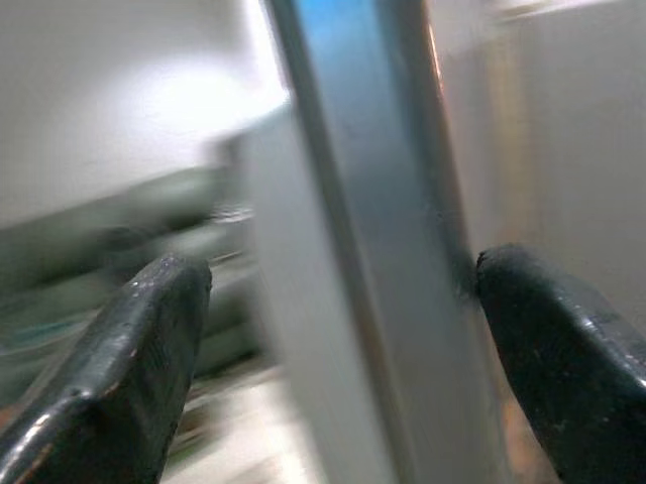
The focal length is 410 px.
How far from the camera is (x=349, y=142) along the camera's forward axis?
93mm

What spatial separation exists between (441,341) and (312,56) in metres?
0.073

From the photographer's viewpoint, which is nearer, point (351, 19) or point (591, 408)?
point (591, 408)

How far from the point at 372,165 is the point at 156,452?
2.77 inches

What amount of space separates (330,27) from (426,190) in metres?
0.042

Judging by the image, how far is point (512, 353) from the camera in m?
0.083

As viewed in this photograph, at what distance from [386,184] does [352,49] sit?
0.099ft

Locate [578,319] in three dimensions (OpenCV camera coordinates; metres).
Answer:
(0.042, 0.013, 0.065)

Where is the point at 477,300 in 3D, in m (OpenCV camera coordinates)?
(0.037, 0.015, 0.095)

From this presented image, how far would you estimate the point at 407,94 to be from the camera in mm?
90

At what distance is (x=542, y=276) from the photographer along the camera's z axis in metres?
0.075

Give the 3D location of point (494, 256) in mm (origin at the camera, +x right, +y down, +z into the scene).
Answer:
(39, 4, 91)

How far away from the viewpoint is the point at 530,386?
75 mm

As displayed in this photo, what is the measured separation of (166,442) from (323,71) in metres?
0.081

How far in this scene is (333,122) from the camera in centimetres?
9.3

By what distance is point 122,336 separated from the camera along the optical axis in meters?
0.064

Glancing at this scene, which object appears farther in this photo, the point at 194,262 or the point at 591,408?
the point at 194,262

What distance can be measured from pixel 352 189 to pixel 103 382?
0.062m

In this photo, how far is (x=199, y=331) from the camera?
3.49 inches

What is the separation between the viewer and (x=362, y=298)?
10.0cm

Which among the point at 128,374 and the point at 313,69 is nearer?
the point at 128,374
